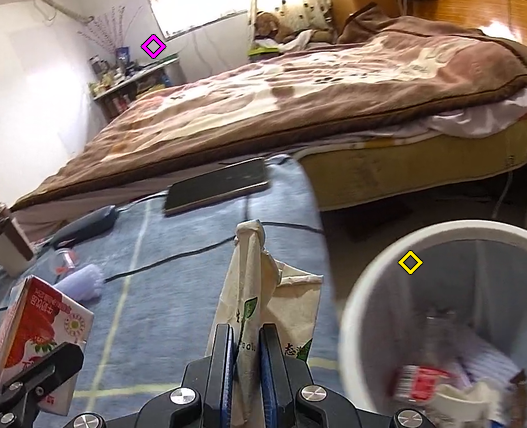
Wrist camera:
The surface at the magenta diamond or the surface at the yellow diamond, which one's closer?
The surface at the yellow diamond
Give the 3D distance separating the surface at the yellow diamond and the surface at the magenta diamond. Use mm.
Approx. 2944 mm
